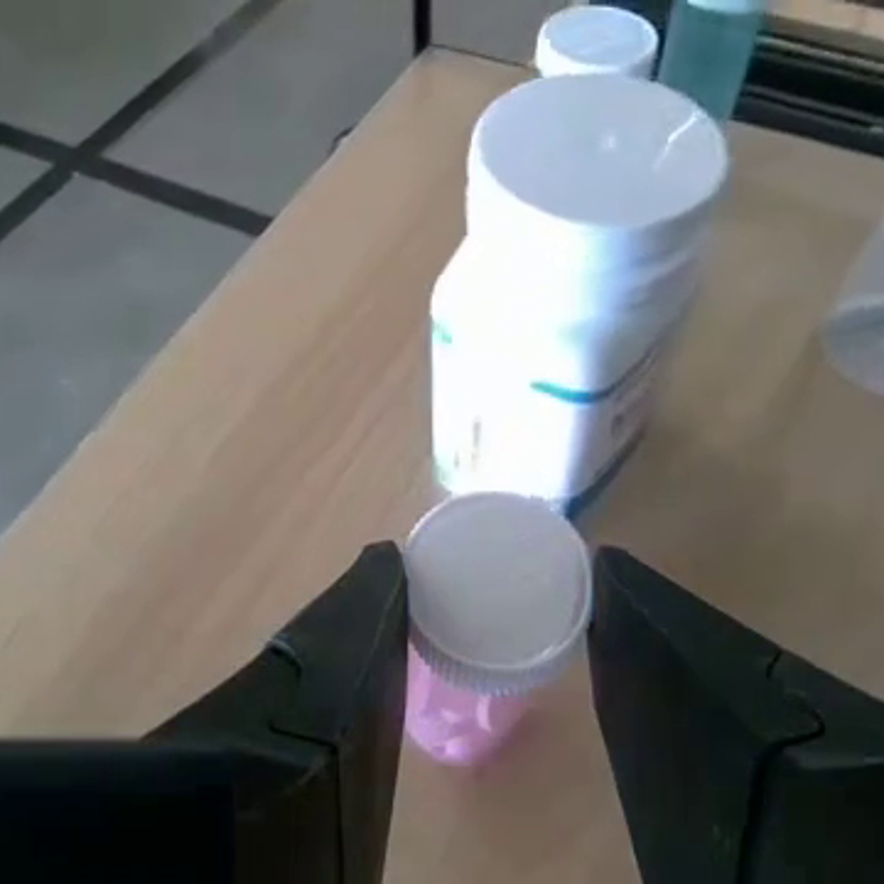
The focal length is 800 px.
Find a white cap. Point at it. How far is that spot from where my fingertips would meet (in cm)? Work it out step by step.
Where the fingertips would meet: at (512, 588), depth ~ 11.0 cm
White cap: at (494, 551), depth ~ 10.7 cm
Ahead = object depth - fingertip depth = 10.7 - 11.0 = -0.3 cm
Right of the fingertips ~ -0.3 cm
Down from the fingertips ~ -0.5 cm
Straight-line distance = sqrt(ahead**2 + right**2 + down**2) = sqrt((-0.3)**2 + (-0.3)**2 + (-0.5)**2) = 0.7 cm
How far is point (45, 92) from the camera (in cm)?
193.0
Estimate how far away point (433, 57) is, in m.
0.282
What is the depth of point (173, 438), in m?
0.191
